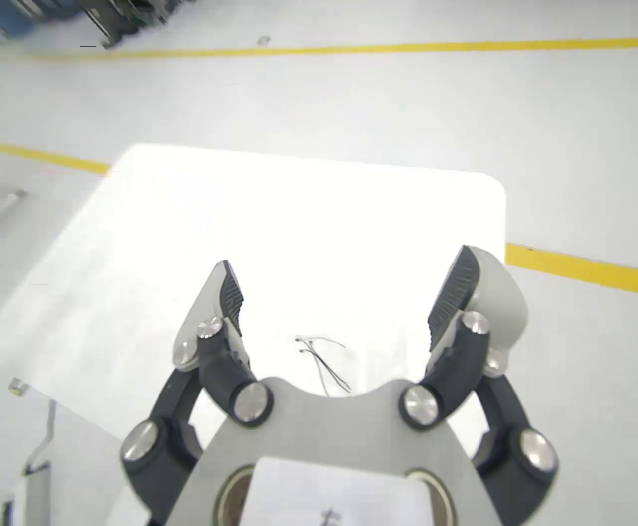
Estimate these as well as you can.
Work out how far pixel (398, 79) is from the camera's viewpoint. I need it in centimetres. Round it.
Close to 156 cm.
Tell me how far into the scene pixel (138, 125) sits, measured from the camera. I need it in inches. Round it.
76 in from the camera.
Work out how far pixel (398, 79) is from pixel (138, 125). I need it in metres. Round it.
Just about 2.19 m.
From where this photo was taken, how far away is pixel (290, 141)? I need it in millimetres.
1534 mm, roughly.
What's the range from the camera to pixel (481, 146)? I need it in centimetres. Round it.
About 122 cm.
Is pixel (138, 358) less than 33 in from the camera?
Yes
